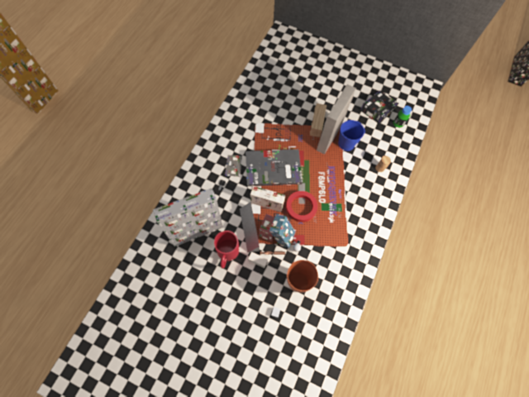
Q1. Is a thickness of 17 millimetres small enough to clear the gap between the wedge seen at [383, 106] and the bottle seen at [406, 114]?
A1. Yes.

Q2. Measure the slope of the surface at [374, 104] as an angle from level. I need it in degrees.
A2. Approximately 17 degrees.

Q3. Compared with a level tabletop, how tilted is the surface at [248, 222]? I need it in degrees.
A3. Approximately 53 degrees.

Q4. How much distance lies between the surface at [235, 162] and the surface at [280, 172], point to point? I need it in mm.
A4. Approximately 170 millimetres.

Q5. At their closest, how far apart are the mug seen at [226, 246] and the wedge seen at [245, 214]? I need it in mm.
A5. Approximately 25 millimetres.

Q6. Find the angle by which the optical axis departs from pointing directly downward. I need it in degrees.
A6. Approximately 23 degrees.

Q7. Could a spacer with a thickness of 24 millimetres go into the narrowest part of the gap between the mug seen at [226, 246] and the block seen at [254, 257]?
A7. Yes.

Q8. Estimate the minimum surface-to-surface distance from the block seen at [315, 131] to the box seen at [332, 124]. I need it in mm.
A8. Approximately 15 millimetres.

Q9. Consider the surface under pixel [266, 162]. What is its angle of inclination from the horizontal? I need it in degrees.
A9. Approximately 0 degrees.

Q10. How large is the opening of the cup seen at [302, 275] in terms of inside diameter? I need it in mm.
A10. Approximately 89 millimetres.

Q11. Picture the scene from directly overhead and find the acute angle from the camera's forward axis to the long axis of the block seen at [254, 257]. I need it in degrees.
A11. Approximately 70 degrees.

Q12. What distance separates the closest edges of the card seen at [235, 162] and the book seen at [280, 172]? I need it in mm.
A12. Approximately 13 millimetres.

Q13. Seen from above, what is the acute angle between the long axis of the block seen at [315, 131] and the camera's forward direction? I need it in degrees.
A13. Approximately 8 degrees.

